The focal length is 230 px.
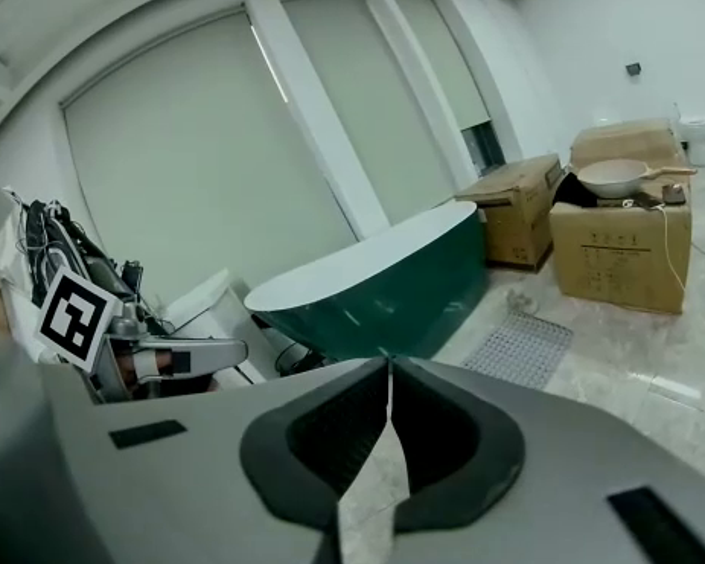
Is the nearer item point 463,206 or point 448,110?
point 463,206

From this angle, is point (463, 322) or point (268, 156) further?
point (268, 156)

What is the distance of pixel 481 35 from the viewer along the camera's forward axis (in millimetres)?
1197

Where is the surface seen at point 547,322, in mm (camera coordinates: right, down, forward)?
(822, 208, 786)

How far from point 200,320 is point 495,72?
2.849 metres

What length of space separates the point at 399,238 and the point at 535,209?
2.593 feet

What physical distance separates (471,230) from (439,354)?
2.021 feet

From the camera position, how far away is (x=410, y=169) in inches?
61.11

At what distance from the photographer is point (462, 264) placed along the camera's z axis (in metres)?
0.994

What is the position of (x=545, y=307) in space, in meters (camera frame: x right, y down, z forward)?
(0.886, 0.152, 0.855)

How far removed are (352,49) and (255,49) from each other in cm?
70.8

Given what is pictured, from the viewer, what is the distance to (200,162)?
3.875 feet

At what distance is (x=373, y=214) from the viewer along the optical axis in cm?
141.6

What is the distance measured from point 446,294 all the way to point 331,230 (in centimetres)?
88.6

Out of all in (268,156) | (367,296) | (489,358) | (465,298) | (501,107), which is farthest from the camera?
(501,107)

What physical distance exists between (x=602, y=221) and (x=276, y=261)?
65.20 inches

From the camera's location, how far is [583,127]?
1.548 m

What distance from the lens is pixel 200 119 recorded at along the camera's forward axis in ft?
3.631

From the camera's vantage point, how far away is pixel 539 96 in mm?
1515

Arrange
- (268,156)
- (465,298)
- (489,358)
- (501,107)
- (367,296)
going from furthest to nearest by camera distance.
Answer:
(501,107)
(268,156)
(465,298)
(489,358)
(367,296)

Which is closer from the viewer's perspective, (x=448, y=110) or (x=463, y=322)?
(x=463, y=322)

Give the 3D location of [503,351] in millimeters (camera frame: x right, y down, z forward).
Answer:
(617, 314, 838)

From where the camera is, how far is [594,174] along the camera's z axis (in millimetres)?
544
